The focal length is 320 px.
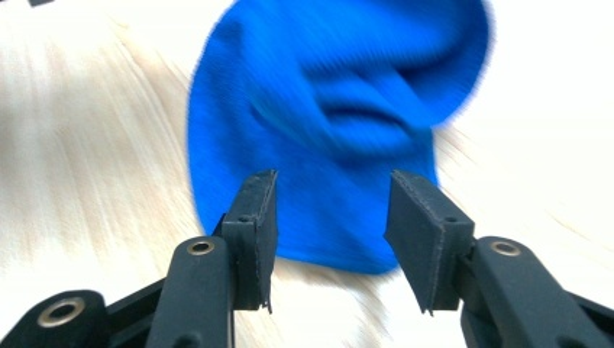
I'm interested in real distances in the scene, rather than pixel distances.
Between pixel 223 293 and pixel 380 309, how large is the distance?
0.096 meters

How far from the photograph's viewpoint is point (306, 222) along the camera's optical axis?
150 millimetres

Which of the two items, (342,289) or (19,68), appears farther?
(19,68)

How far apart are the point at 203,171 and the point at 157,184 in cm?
3.1

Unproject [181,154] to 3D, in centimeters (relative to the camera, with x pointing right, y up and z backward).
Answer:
(-7.4, 1.1, -18.6)

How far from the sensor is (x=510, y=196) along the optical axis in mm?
157

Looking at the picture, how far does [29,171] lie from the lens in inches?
7.33

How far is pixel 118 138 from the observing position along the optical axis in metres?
0.198

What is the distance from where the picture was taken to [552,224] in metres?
0.147

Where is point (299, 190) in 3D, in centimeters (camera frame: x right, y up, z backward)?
(-0.4, -0.9, -15.8)

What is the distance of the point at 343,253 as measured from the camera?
0.140 meters

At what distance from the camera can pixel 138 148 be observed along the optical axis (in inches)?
7.53

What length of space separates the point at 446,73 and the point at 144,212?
167 millimetres

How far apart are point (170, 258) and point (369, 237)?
0.310 feet

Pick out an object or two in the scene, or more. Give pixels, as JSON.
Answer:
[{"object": "blue cloth", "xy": [341, 93]}]

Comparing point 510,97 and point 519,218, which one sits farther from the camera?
point 510,97

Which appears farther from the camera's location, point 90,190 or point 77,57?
point 77,57

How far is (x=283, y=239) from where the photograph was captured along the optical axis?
14.6 cm
